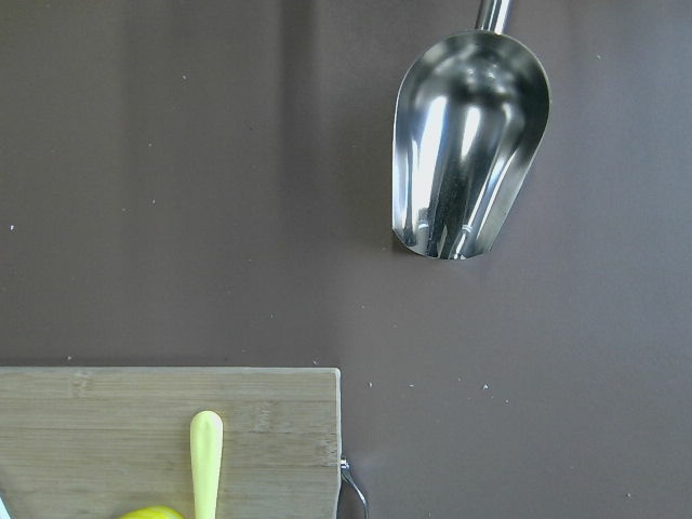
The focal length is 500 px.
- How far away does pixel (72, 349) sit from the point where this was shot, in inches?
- approximately 14.7 inches
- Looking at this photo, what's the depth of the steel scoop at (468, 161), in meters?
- approximately 0.330 meters
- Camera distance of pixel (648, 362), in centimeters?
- approximately 34.0 centimeters
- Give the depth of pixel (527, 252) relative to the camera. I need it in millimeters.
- approximately 349 millimeters
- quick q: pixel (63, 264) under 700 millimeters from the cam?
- yep
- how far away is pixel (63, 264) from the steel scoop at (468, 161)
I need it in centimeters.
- approximately 30.5 centimeters
